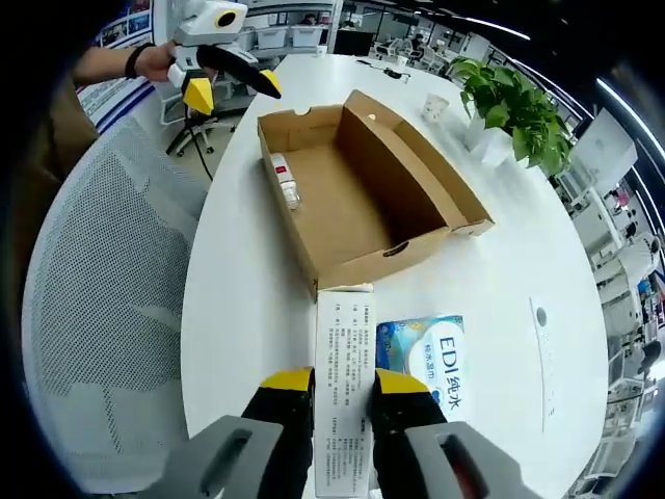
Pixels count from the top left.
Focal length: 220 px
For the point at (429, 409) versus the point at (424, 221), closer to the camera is the point at (429, 409).
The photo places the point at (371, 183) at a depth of 0.332 m.
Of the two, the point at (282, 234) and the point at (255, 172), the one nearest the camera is the point at (282, 234).
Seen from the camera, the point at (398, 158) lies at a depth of 0.259 m.
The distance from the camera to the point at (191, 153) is 1.384 m.
